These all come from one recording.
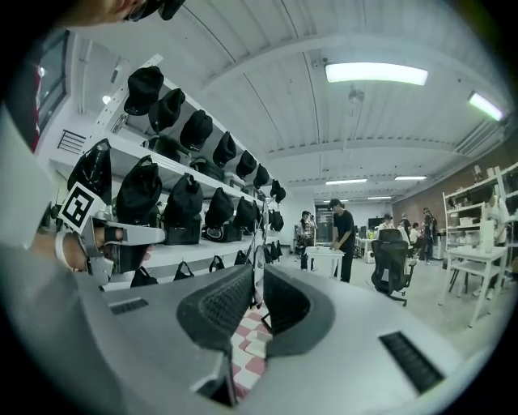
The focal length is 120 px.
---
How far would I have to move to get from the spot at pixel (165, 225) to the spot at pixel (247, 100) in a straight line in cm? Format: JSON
{"result_cm": 185}

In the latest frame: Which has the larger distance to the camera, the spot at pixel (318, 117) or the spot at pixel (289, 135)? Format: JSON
{"result": "spot at pixel (289, 135)"}

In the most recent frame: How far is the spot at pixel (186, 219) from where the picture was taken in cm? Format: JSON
{"result_cm": 51}

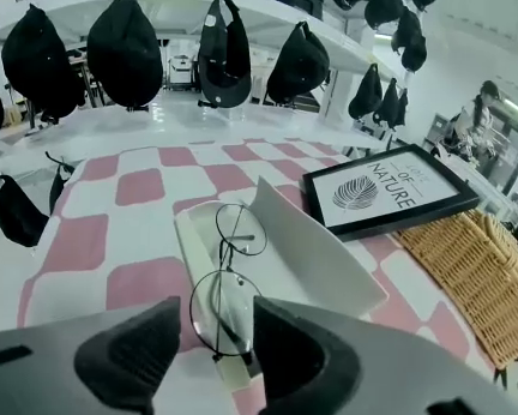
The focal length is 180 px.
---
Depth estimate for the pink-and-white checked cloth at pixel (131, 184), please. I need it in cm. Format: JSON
{"result_cm": 22}

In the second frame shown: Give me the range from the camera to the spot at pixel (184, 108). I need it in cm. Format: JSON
{"result_cm": 68}

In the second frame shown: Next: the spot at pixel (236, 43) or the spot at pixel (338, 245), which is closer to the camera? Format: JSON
{"result": "spot at pixel (338, 245)"}

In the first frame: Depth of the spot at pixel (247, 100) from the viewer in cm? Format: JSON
{"result_cm": 142}

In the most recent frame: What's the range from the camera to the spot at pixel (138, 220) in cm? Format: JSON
{"result_cm": 17}

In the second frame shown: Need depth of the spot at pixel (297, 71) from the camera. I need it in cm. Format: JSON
{"result_cm": 44}

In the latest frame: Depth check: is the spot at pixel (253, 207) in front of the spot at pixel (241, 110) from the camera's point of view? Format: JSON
{"result": true}

